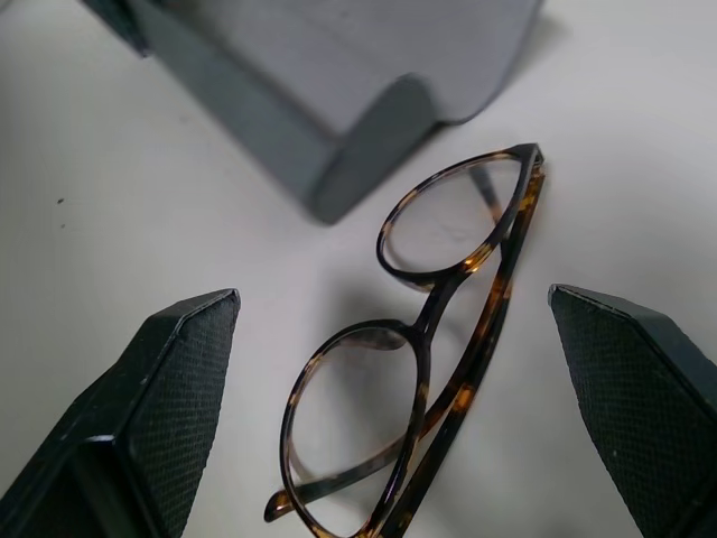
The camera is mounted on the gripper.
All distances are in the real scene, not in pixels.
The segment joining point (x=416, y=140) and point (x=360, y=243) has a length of 4.8cm.
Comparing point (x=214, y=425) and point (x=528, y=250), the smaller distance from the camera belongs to point (x=214, y=425).
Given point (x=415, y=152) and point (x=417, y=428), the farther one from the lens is point (x=415, y=152).
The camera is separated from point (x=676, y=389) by 6.2cm.
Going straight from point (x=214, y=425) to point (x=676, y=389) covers 7.7cm.
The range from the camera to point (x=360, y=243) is 16.1cm.
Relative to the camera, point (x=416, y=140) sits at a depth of 17.2cm.
